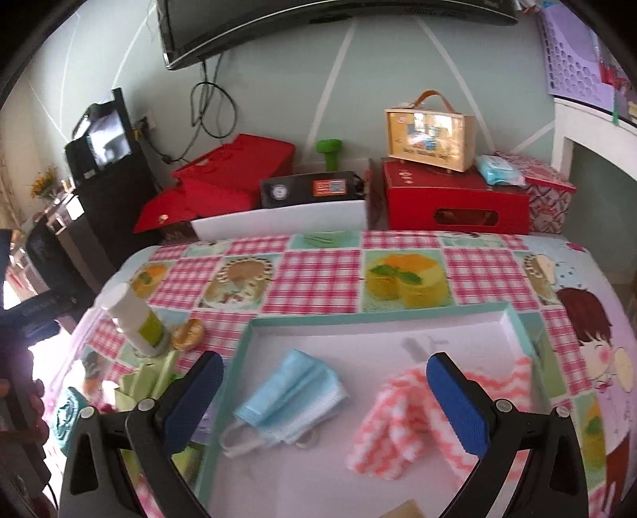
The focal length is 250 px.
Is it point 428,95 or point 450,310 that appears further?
point 428,95

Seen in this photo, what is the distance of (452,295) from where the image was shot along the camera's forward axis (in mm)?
268

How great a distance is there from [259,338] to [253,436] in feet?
0.364

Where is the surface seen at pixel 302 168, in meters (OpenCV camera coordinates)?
(-0.062, -0.340, 0.683)

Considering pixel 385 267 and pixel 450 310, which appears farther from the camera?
pixel 385 267

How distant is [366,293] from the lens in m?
0.297

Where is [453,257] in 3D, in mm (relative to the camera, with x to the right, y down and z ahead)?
(186, -34, 314)

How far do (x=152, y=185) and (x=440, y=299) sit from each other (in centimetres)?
94.3

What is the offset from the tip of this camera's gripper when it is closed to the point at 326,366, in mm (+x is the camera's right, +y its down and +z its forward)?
(2, 40, 80)

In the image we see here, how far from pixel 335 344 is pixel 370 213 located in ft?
0.988

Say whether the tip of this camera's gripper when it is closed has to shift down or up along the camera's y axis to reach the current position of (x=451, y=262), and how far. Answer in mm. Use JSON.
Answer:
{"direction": "up", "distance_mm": 62}

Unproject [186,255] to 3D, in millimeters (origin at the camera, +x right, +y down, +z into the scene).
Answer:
(-280, -53, 447)

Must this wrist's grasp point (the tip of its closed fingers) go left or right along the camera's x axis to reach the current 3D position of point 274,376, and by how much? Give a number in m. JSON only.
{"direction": "left", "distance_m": 0.047}

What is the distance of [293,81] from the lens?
50.9 centimetres

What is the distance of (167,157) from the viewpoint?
70.0 cm

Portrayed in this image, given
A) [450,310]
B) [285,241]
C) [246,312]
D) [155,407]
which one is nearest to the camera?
[155,407]

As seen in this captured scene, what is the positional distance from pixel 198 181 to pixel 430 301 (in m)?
0.504

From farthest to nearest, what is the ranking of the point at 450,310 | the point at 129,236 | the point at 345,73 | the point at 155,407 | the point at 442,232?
1. the point at 129,236
2. the point at 345,73
3. the point at 442,232
4. the point at 450,310
5. the point at 155,407

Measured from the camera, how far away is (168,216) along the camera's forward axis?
1.855 ft

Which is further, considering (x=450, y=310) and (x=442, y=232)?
(x=442, y=232)

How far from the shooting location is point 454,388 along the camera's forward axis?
7.7 centimetres

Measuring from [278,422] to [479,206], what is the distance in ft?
1.615

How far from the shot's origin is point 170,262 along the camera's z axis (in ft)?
1.451

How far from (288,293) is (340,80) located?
58.4cm

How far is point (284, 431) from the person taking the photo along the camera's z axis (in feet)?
0.564

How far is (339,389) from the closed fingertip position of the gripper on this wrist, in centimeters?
7.7

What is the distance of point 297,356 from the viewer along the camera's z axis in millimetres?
222
